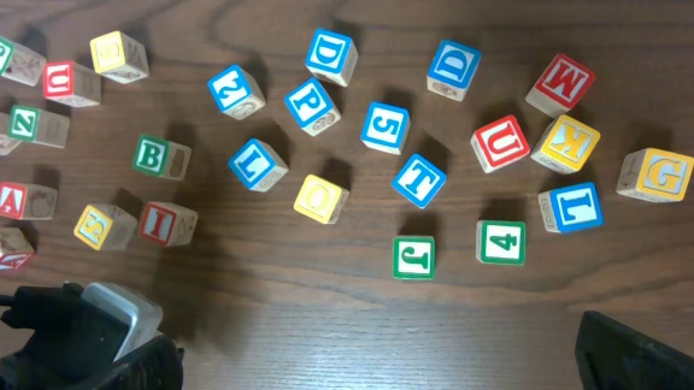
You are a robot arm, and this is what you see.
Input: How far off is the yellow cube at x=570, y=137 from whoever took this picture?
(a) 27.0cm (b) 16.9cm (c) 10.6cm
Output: (a)
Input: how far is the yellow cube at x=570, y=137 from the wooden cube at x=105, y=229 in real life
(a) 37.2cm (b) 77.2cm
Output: (a)
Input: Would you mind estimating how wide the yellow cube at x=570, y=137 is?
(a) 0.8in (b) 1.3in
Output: (b)
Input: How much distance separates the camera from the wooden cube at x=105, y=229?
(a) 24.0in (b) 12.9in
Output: (b)
